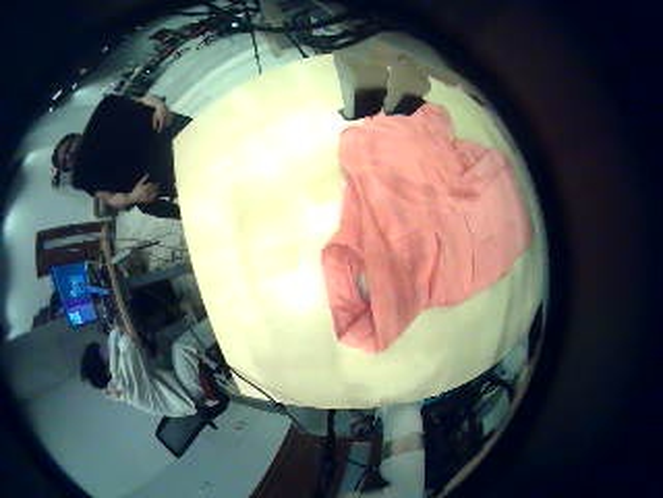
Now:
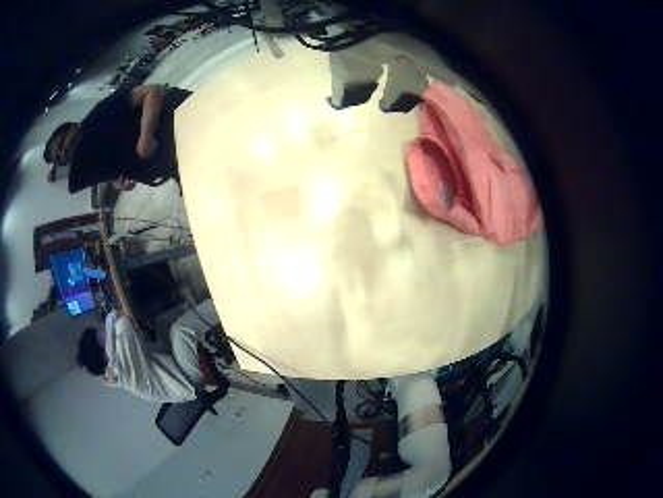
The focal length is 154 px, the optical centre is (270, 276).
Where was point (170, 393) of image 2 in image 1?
[171, 407]
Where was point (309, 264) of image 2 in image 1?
[301, 314]
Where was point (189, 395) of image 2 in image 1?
[189, 409]
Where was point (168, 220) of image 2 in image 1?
[169, 238]
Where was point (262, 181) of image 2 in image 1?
[258, 235]
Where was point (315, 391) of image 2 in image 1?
[311, 411]
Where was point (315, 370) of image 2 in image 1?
[308, 399]
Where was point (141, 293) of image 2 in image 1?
[142, 307]
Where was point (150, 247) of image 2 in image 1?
[151, 267]
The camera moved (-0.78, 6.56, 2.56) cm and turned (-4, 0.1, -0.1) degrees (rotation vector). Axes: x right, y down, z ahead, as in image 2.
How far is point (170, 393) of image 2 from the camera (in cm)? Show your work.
In image 1: (171, 407)
Lens distortion: too large to triangulate
Depth by eye ≈ 73.8 cm
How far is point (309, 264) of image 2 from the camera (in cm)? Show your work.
In image 1: (301, 314)
Lens distortion: small
With the camera's turn undone = (301, 314) rotated by (4, -0.1, 0.1) degrees = (300, 303)
Disparity in y = 303 - 264 = 39 px
Pixels from centre = 303 - 276 = 27 px
Depth = (focal length × move down - pixels from centre × move ahead) / disparity = (154 × 6.56 - 27 × 2.56) / 39 = (1010.24 - 69.12) / 39 = 941.12 / 39 = 24.1 cm
